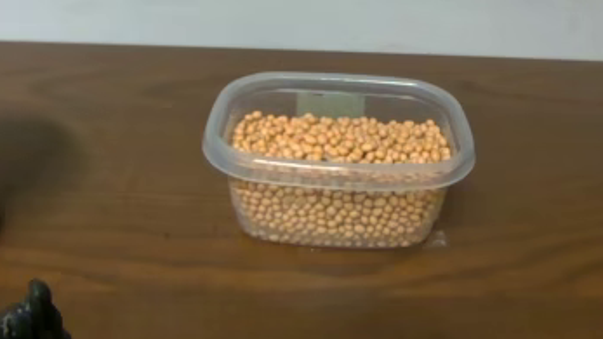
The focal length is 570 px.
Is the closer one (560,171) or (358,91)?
(358,91)

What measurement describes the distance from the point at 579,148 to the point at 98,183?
37.8cm

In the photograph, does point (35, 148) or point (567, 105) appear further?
point (567, 105)

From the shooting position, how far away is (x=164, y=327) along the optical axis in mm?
305

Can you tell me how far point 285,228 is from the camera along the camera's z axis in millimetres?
340

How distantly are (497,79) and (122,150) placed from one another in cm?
36.3

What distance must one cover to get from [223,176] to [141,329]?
5.46 inches

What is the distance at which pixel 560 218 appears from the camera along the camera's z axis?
379mm

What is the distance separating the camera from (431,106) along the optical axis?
376mm

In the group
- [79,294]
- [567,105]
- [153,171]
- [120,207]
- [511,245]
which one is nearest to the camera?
[79,294]

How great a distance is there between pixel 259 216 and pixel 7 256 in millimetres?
152

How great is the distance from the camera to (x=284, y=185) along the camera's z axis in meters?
0.30

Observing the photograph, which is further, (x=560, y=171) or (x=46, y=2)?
(x=46, y=2)

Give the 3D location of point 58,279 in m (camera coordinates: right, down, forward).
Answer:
(-0.138, 0.062, 0.333)

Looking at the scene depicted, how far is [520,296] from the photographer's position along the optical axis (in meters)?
0.32

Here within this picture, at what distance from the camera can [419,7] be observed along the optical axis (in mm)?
568

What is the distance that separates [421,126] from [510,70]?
0.862 ft

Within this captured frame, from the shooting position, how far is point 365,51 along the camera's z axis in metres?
0.60

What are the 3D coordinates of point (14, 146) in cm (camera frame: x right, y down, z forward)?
(-22.1, -1.8, 44.7)

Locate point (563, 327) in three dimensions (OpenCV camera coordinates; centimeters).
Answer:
(14.3, 8.6, 30.4)

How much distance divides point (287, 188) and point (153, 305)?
9.7cm

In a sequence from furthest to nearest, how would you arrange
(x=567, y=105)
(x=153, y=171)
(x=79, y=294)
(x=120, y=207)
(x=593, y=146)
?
(x=567, y=105) → (x=593, y=146) → (x=153, y=171) → (x=120, y=207) → (x=79, y=294)

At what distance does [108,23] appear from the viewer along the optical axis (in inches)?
23.20
